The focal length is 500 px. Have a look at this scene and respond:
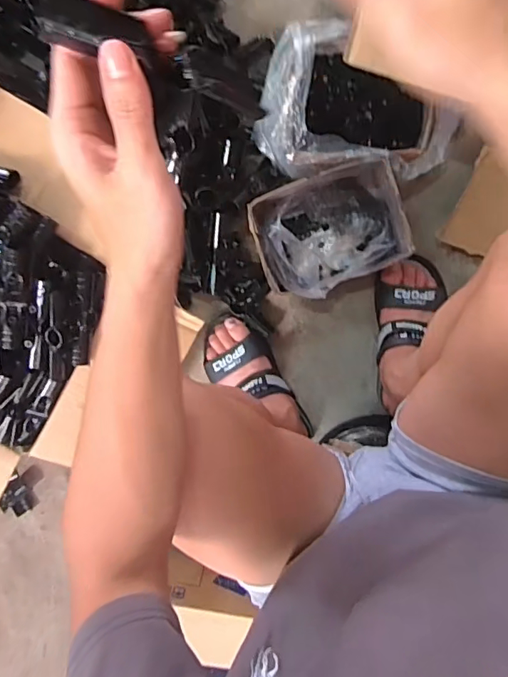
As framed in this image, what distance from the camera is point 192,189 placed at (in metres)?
0.698

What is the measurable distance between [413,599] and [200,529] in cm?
18.5

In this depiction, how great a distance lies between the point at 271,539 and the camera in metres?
0.465

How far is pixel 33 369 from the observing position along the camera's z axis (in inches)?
27.37

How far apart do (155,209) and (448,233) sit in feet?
1.853

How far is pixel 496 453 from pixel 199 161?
0.515 metres

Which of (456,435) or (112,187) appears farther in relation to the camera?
(456,435)

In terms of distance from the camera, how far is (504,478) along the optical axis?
466mm

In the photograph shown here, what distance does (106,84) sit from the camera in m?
0.251

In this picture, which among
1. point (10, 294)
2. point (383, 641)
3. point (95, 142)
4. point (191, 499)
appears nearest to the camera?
point (95, 142)

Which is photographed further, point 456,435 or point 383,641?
point 456,435

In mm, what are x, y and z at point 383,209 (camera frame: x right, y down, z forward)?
(196, -196, 751)

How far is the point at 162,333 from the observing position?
324mm

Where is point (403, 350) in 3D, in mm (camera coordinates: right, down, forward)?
(209, 16, 693)

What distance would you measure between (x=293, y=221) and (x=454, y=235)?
0.236 metres

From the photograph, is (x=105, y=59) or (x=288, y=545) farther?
(x=288, y=545)

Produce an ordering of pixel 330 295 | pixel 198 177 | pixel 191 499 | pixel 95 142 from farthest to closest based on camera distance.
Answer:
pixel 330 295 > pixel 198 177 > pixel 191 499 > pixel 95 142

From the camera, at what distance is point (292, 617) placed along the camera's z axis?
1.154ft

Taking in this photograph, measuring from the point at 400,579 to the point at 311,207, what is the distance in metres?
0.534

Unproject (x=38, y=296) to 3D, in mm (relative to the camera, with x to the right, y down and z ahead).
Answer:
(-275, -53, 634)

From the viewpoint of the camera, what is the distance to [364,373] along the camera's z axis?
0.815 metres

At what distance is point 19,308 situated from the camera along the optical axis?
24.83 inches

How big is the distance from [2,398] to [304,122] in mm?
543
